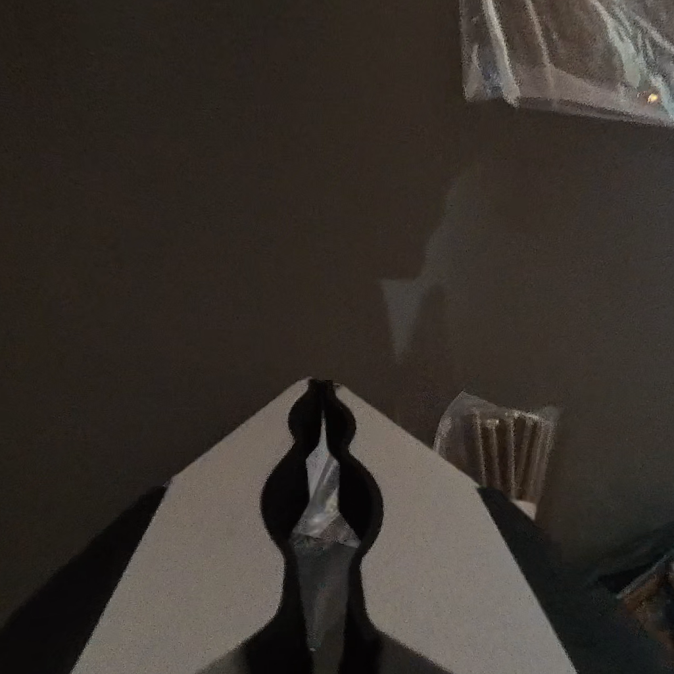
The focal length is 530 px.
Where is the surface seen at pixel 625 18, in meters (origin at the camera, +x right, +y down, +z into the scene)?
(0.088, -0.092, 0.189)

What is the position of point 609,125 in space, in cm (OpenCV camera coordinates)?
(8.5, -6.0, 18.4)

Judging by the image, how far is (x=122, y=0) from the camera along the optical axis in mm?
187

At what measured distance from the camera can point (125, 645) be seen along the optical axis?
0.200 feet

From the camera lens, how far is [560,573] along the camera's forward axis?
0.240 ft

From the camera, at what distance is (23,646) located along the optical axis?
0.061 meters

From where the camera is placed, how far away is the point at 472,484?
0.305 ft

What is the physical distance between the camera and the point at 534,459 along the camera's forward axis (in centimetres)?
16.7

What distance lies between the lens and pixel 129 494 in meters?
0.164

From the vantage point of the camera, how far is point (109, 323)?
172 millimetres

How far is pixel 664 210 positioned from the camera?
0.181 meters
